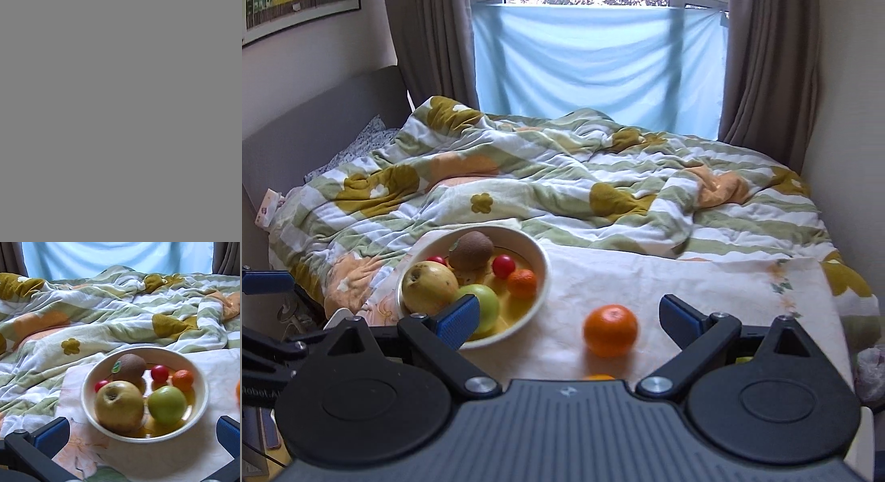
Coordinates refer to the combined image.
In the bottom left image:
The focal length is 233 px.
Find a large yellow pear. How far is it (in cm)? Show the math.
Pixel: (119, 405)
Opposite edges: (94, 407), (144, 407)
Size in pixels = 144 - 94 = 50 px
Physical size ~ 6.5 cm
Depth = focal length * physical size / size in pixels = 233 * 6.5 / 50 = 30.3 cm
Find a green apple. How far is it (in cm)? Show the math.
Pixel: (167, 405)
Opposite edges: (151, 415), (184, 395)
Size in pixels = sqrt((184 - 151)**2 + (415 - 395)**2) = 39 px
Physical size ~ 5.1 cm
Depth = focal length * physical size / size in pixels = 233 * 5.1 / 39 = 30.5 cm
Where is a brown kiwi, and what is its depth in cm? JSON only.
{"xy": [132, 368], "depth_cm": 36.3}
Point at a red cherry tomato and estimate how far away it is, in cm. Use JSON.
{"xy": [159, 373], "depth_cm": 36.9}
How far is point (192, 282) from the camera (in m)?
1.134
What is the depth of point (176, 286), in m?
1.079
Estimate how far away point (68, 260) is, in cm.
137.2
